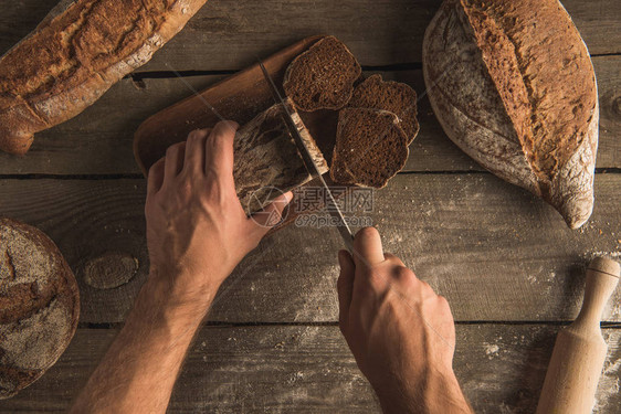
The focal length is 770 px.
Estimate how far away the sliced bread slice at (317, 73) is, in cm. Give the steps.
Edge pixels: (292, 102), (353, 55)
Actual size ≈ 7.3 cm
Size in the image = √((353 − 292)² + (102 − 55)²) = 77 px
Distance = focal length × actual size ÷ size in the image = 770 × 7.3 ÷ 77 = 73.0 cm
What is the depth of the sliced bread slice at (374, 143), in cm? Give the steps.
Edge pixels: (369, 109), (369, 187)
Actual size ≈ 7.4 cm
Size in the image = 187 − 109 = 78 px
Distance = focal length × actual size ÷ size in the image = 770 × 7.4 ÷ 78 = 73.1 cm
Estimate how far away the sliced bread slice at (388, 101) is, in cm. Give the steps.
Edge pixels: (354, 88), (419, 129)
Actual size ≈ 7.3 cm
Size in the image = √((419 − 354)² + (129 − 88)²) = 77 px
Distance = focal length × actual size ÷ size in the image = 770 × 7.3 ÷ 77 = 73.0 cm
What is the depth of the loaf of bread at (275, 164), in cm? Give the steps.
Edge pixels: (238, 197), (319, 149)
Actual size ≈ 8.6 cm
Size in the image = √((319 − 238)² + (197 − 149)²) = 94 px
Distance = focal length × actual size ÷ size in the image = 770 × 8.6 ÷ 94 = 70.4 cm
